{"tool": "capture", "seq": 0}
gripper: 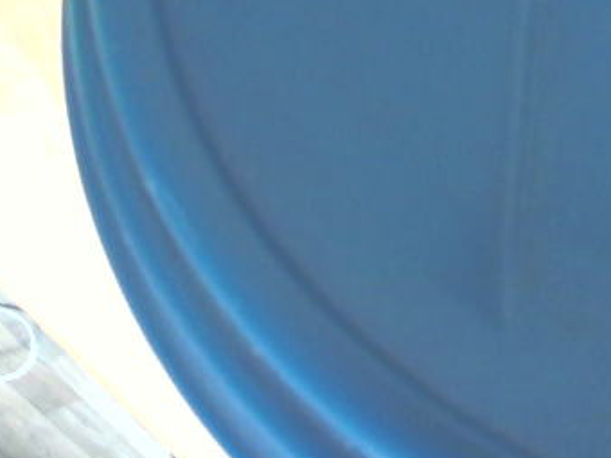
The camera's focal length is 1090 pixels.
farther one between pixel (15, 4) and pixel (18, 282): Pixel (18, 282)
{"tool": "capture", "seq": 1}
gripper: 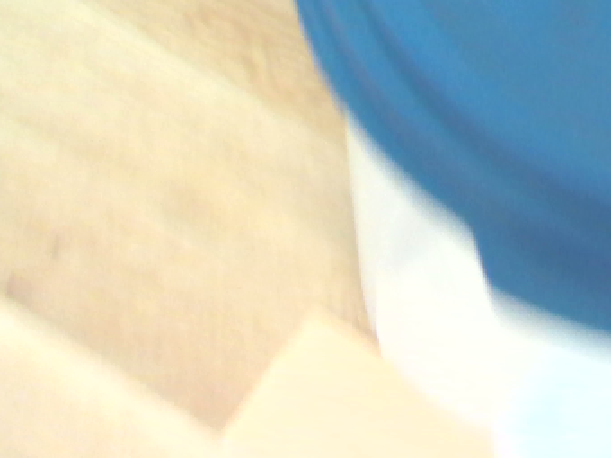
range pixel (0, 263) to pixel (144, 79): 78 millimeters
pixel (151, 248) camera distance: 364 millimeters
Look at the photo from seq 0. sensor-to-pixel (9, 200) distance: 406 millimeters
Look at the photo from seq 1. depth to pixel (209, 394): 348 millimeters
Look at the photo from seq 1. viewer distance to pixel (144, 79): 382 millimeters
